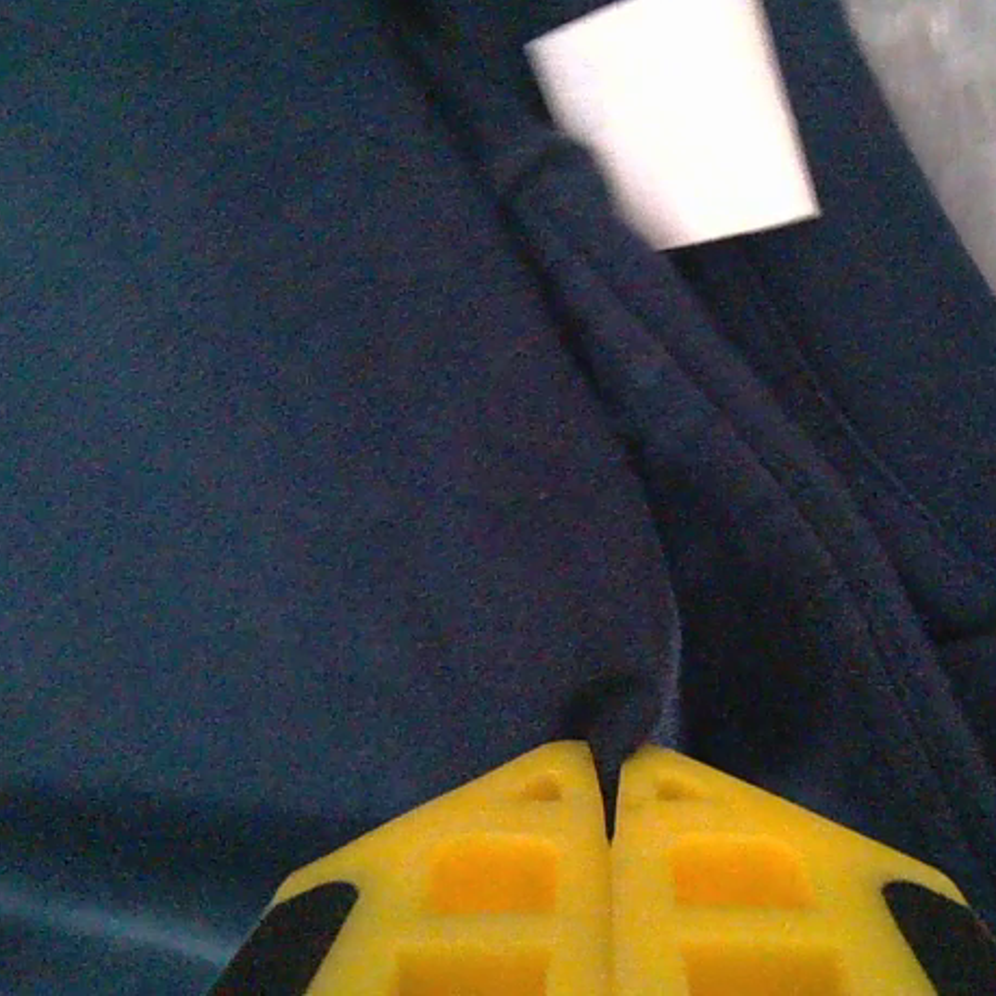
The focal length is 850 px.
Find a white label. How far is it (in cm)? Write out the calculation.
Pixel: (662, 79)
Opposite edges: (583, 142), (782, 88)
Size in the image = sqrt((782 - 583)^2 + (142 - 88)^2) = 206 px
Physical size ≈ 2.1 cm
Distance = focal length * physical size / size in the image = 850 * 2.1 / 206 = 8.7 cm
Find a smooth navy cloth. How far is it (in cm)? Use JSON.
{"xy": [350, 476], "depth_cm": 10.8}
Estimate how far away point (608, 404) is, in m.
0.100
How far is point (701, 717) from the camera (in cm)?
10.7
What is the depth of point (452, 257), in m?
0.101
